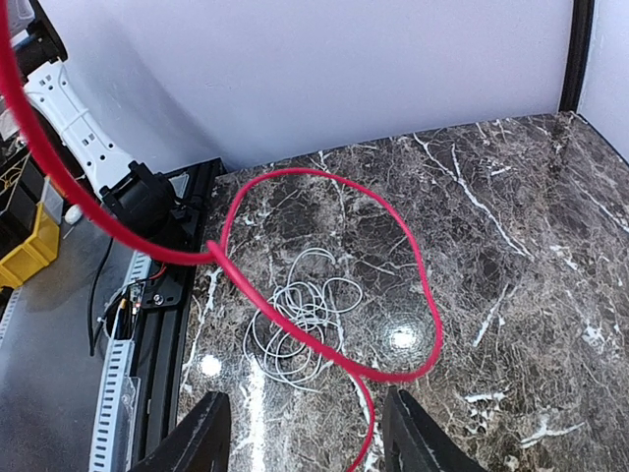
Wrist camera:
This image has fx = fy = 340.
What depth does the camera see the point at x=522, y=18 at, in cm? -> 40.5 cm.
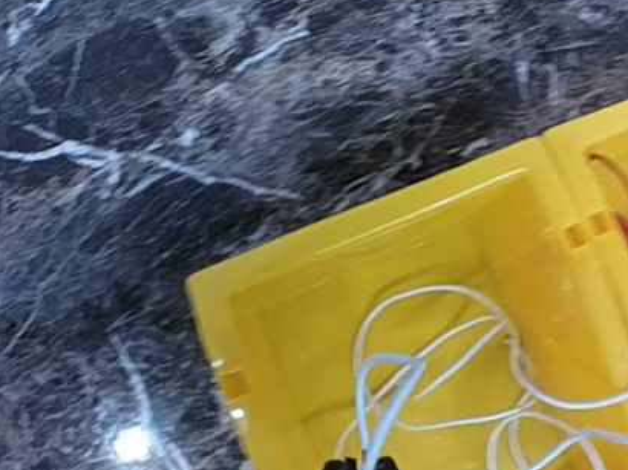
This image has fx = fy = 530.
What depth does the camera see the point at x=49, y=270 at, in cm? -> 23.4 cm.
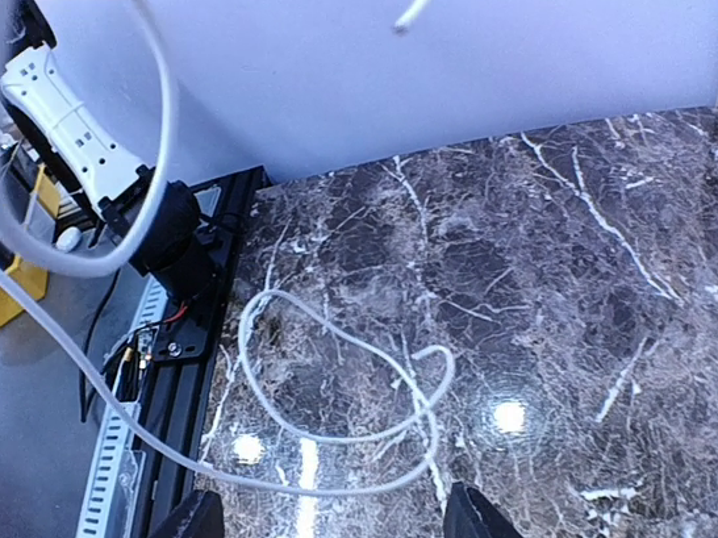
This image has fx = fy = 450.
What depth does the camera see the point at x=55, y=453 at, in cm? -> 38.0 cm.
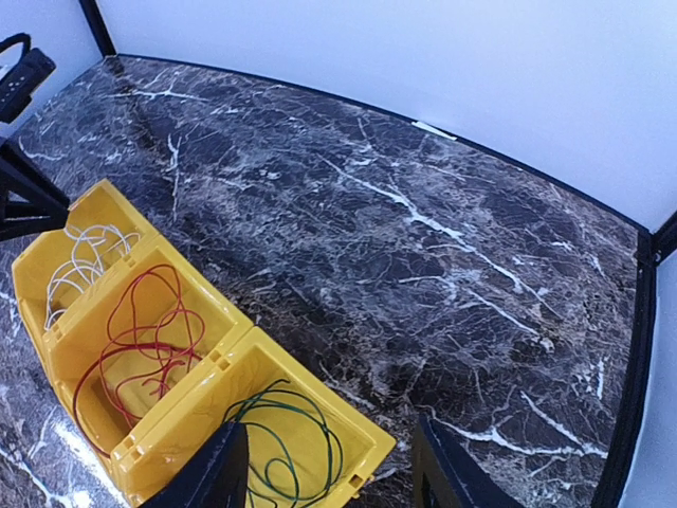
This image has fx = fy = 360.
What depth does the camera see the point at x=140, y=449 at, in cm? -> 19.1 cm.
